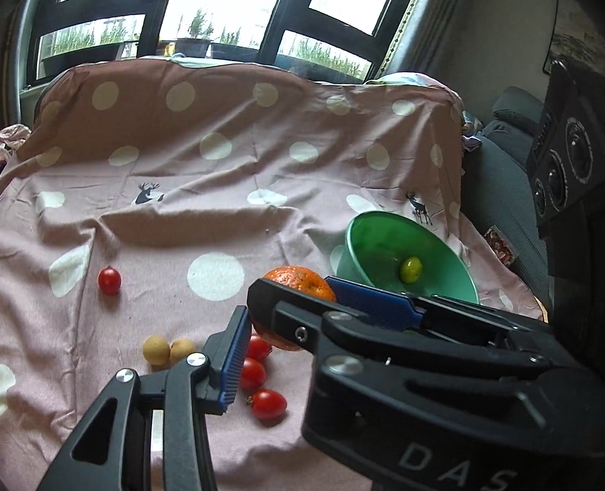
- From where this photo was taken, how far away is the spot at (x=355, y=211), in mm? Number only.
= 470
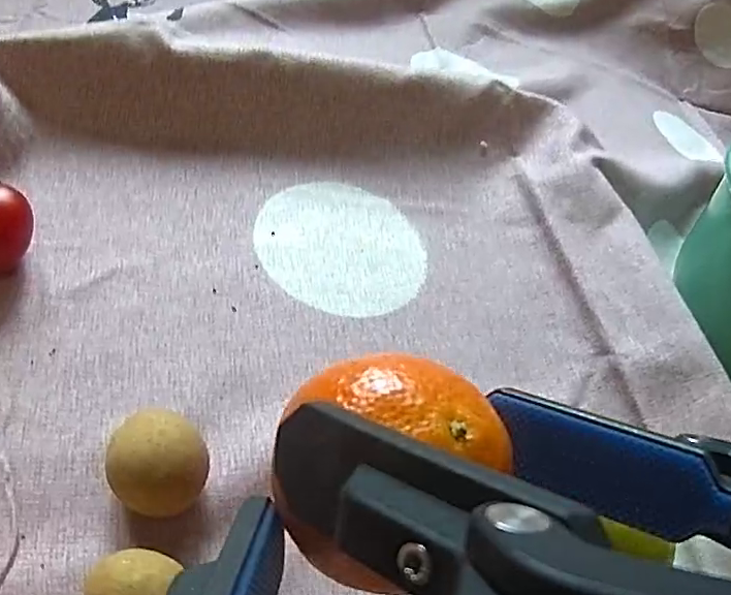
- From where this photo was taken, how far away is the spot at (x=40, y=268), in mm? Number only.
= 191
